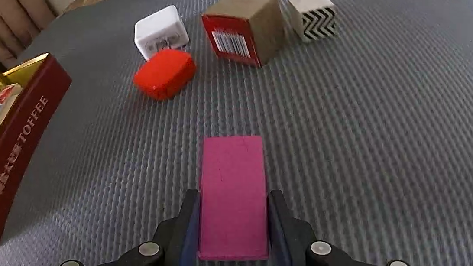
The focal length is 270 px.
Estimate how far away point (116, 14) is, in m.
0.357
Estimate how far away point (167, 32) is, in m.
0.229
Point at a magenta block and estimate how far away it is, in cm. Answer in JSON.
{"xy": [232, 195], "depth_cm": 11.8}
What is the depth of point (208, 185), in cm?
12.1
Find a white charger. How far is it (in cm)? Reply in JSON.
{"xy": [159, 33], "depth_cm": 22.7}
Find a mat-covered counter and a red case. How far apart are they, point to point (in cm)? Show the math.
Mat-covered counter: at (408, 139), depth: about 13.3 cm
Red case: at (165, 74), depth: about 20.2 cm
Gap in the image plane: about 16.5 cm
Depth gap = 20.2 - 13.3 = 6.9 cm
Straight-line distance = sqrt(gap in the image plane^2 + depth gap^2) = sqrt(16.5^2 + 6.9^2) = 17.9 cm
